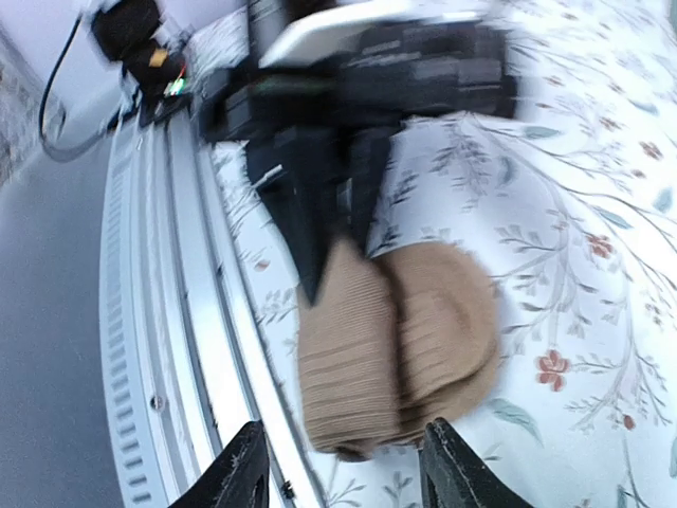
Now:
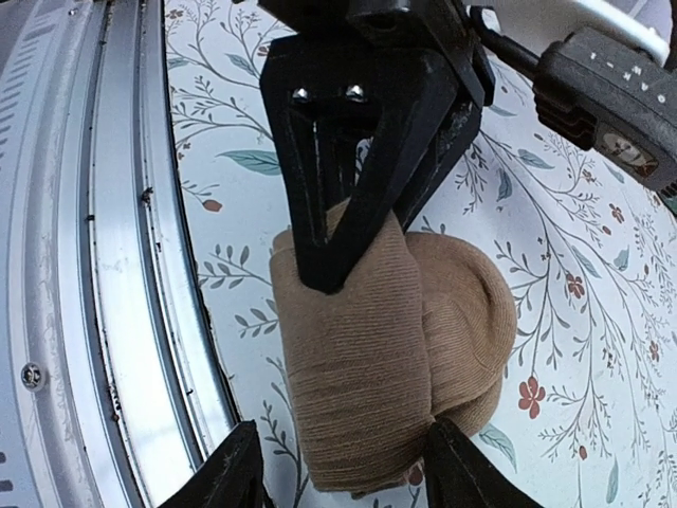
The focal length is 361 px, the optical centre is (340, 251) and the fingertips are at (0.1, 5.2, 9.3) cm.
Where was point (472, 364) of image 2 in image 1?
[454, 348]
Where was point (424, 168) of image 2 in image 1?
[359, 196]
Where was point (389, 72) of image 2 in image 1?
[285, 148]
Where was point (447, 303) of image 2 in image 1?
[430, 299]
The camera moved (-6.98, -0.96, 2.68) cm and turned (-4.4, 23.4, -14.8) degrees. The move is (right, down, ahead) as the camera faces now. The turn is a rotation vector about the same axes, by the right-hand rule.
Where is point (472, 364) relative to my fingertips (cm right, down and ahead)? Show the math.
In image 1: (454, 348)
Lens distortion: significant, but it mostly cancels in the depth
With the camera's turn undone = (454, 348) rotated by (4.4, -23.4, 14.8) degrees = (280, 322)
Disparity in x = 280 - 472 = -192 px
Pixels from centre = 280 - 340 = -60 px
Depth = (focal length × move right - pixels from centre × move ahead) / disparity = (361 × (-6.98) - (-60) × 2.68) / (-192) = (-2519.78 - (-160.8)) / (-192) = -2358.98 / (-192) = 12.3 cm
Right of the camera ≈ 4.9 cm
Down from the camera ≈ 4.2 cm
From the fingertips = (right, down, depth) - fingertips = (4.9, 4.2, 12.3) - (0.1, 5.2, 9.3) = (4.8, -1.0, 3.0) cm
Between the fingers? no
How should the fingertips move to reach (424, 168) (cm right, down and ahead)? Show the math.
In image 1: (359, 196)
Lens distortion: small
With the camera's turn undone = (359, 196) rotated by (4.4, -23.4, 14.8) degrees = (226, 150)
Disparity in x = 226 - 424 = -198 px
Pixels from centre = 226 - 340 = -114 px
Depth = (focal length × move right - pixels from centre × move ahead) / disparity = (361 × (-6.98) - (-114) × 2.68) / (-198) = (-2519.78 - (-305.52)) / (-198) = -2214.26 / (-198) = 11.2 cm
Right of the camera ≈ 2.7 cm
Down from the camera ≈ -2.7 cm
From the fingertips = (right, down, depth) - fingertips = (2.7, -2.7, 11.2) - (0.1, 5.2, 9.3) = (2.6, -7.9, 1.9) cm
Between the fingers? no
